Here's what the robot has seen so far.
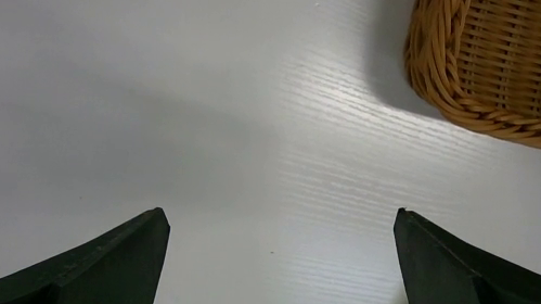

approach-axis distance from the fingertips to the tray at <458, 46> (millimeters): 108
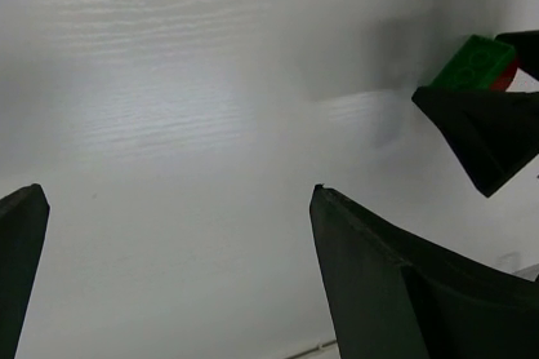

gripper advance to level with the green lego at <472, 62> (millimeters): 180
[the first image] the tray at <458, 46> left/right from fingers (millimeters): right: 91
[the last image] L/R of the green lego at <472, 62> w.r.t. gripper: right
